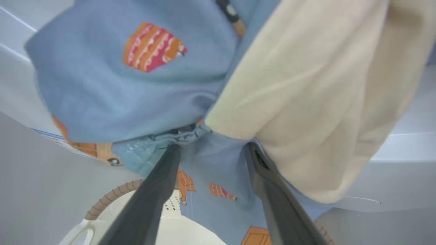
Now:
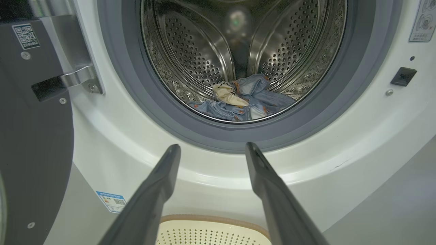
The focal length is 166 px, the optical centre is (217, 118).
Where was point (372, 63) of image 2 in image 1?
out of view
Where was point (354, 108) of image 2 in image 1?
out of view
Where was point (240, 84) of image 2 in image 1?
out of view
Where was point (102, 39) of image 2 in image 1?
out of view
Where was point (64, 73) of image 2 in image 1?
out of view
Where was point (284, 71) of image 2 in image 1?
out of view
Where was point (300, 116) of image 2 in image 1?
out of view
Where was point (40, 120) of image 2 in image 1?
out of view
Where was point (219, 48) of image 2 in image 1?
out of view
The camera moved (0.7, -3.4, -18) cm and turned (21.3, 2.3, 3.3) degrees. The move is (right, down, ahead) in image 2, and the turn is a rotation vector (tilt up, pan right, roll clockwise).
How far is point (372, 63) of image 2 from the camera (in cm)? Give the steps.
In image 1: out of view, so can't triangulate
Estimated depth ≈ 17.1 cm
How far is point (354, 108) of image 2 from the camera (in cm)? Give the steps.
In image 1: out of view, so can't triangulate
Estimated depth ≈ 20.8 cm
